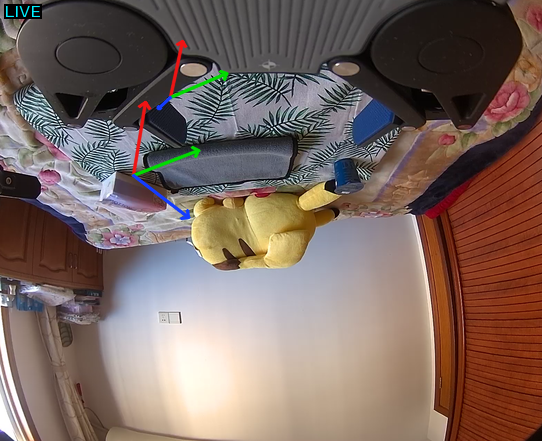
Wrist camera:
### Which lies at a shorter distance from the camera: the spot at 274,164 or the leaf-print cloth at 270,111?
The leaf-print cloth at 270,111, I think.

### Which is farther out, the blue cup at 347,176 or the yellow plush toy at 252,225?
I'd go with the yellow plush toy.

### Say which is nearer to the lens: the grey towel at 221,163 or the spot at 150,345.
Should be the grey towel at 221,163.

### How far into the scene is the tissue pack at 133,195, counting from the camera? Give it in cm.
About 51.3 centimetres.

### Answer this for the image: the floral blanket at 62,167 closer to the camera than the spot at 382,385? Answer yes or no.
Yes.

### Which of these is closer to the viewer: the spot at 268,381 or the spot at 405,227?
the spot at 268,381

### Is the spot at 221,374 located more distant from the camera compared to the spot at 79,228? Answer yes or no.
Yes.

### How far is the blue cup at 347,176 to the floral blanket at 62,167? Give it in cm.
It's about 66.6 centimetres.

